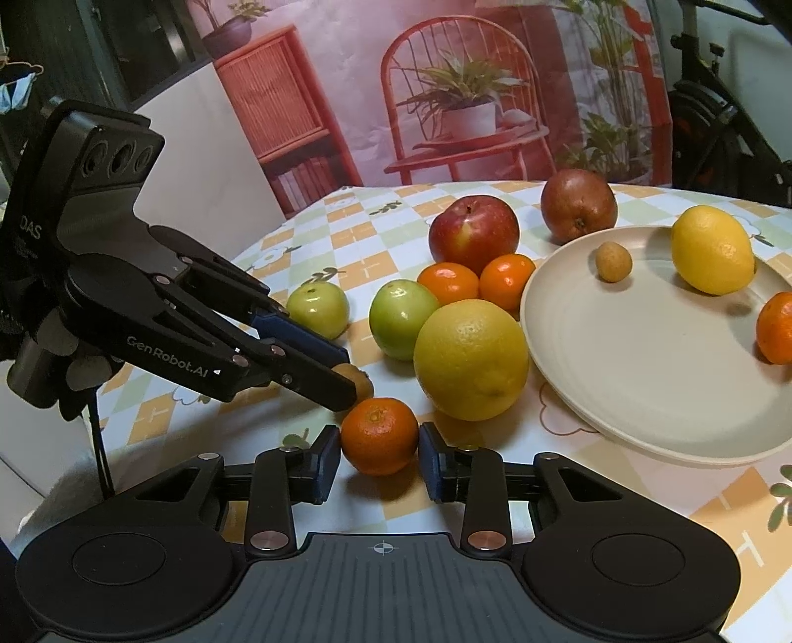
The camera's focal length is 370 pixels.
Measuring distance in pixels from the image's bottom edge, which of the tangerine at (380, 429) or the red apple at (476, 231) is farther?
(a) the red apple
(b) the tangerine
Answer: (a)
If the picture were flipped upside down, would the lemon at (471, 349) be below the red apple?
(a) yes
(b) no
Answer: (b)
